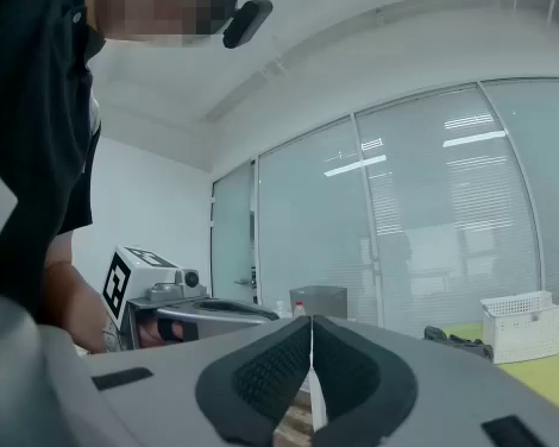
Prompt: Range to the point at (280,274)? Roughly is fine.
Response: About 1.5 metres

Prompt: Range to the point at (363,88)? Roughly is fine.
Response: About 1.2 metres

Prompt: Range to the point at (308,172)? Roughly is fine.
Response: About 1.5 metres

Prompt: Range to the point at (262,186)? Roughly is fine.
Response: About 1.8 metres

Prompt: Range to the point at (192,150)? Roughly is fine.
Response: About 2.4 metres

Prompt: Range to the point at (340,159)? Roughly is fine.
Response: About 1.3 metres

Prompt: Camera distance of the point at (290,126)? Roughly is fine.
Response: About 1.7 metres

Prompt: From the point at (363,88), how far is the point at (280,274)? Roughly is fine.
Response: About 1.8 metres

